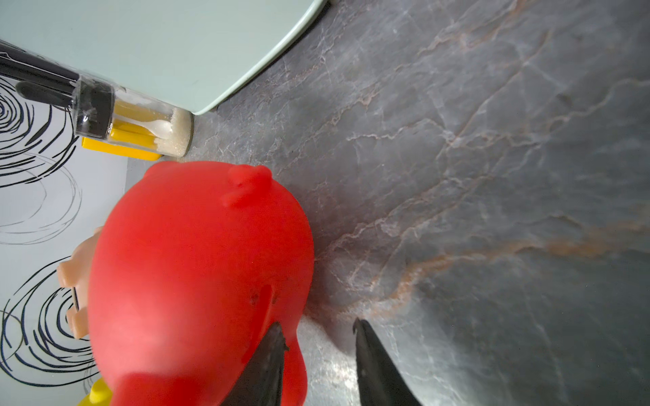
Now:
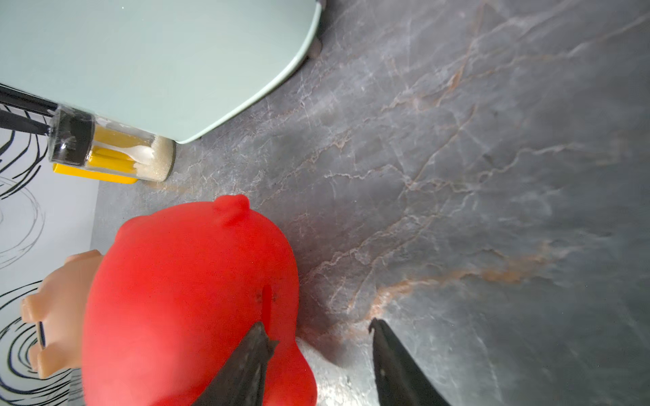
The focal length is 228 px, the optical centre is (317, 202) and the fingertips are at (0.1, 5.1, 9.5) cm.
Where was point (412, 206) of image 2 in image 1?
[454, 167]
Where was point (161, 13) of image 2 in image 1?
out of view
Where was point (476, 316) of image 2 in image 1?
[536, 299]
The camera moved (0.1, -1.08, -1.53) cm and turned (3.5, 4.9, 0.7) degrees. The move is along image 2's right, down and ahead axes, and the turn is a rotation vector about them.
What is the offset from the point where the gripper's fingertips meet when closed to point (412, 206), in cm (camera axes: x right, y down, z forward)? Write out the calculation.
Same point in image 1: (454, 167)
Lens distortion: small, but non-square pixels can throw off triangulation
Depth by eye ≈ 12.1 cm
Right of the camera = (x − centre x) × depth ÷ focal length = (412 − 317) × 12.1 ÷ 228 = 5.0 cm
Down from the camera = (y − centre y) × depth ÷ focal length = (206 − 202) × 12.1 ÷ 228 = 0.2 cm
From the fingertips = (right, down, depth) − fingertips = (5.0, 0.2, 12.1) − (0.1, 5.1, 9.5) = (4.9, -4.9, 2.6) cm
Between the fingers? no
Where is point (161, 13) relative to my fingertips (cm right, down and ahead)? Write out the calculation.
Same point in image 1: out of view, so can't triangulate
Depth by eye ≈ 11.9 cm
Right of the camera ≈ -8.2 cm
Down from the camera ≈ -9.3 cm
From the fingertips = (right, down, depth) − fingertips = (-8.2, -9.3, 11.9) − (0.1, 5.1, 9.5) = (-8.3, -14.4, 2.4) cm
Between the fingers? no
